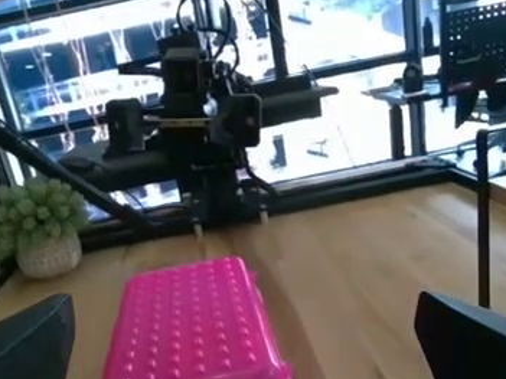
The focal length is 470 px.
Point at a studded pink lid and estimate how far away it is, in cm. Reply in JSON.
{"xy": [196, 375], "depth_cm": 29.6}
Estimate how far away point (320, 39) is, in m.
3.129
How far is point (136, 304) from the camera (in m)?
0.405
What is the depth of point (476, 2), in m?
2.153
